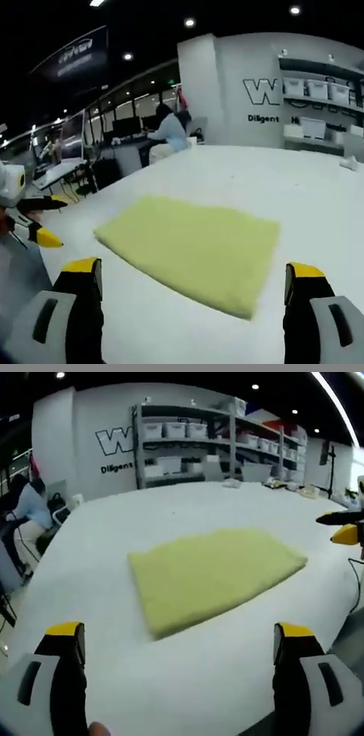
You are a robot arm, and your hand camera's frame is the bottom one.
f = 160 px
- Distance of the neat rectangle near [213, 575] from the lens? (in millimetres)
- 290 mm
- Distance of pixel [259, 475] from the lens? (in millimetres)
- 1484 mm
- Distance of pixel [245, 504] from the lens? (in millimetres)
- 675 mm
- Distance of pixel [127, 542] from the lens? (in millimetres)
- 409 mm
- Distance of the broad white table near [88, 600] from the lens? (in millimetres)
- 245 mm
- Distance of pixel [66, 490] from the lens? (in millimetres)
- 1510 mm
